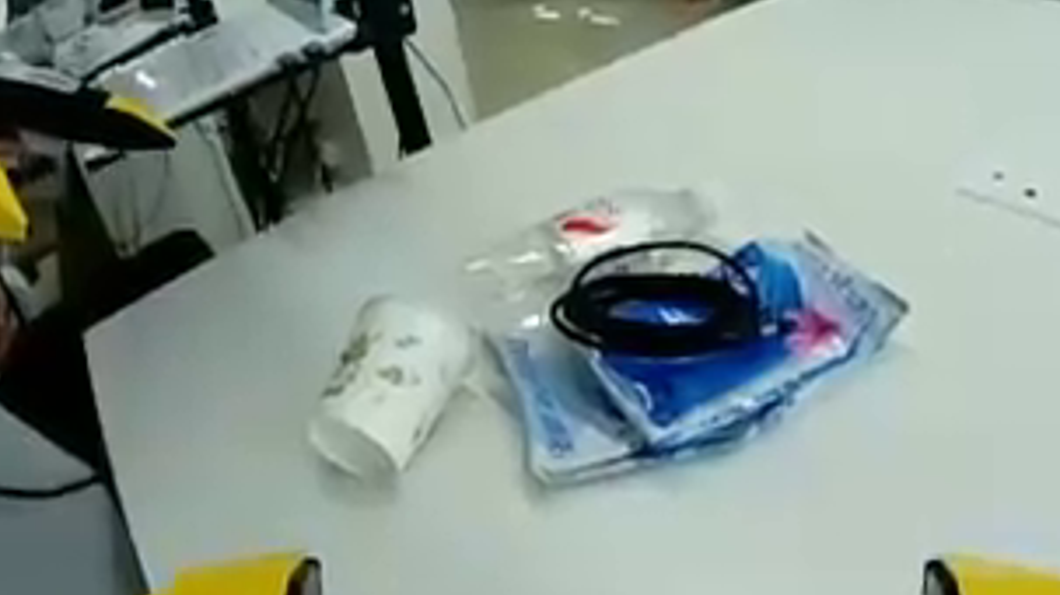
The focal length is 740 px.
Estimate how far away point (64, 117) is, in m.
0.311
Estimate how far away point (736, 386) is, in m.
0.353
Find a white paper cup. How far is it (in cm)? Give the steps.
Location: (407, 355)
Edge pixels: (338, 364), (438, 414)
Apparent size = sqrt((438 - 338)^2 + (414 - 364)^2) = 112 px
Physical size ≈ 5.7 cm
Distance from the camera = focal length * physical size / apparent size = 740 * 5.7 / 112 = 37.7 cm
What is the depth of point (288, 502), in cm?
35.3
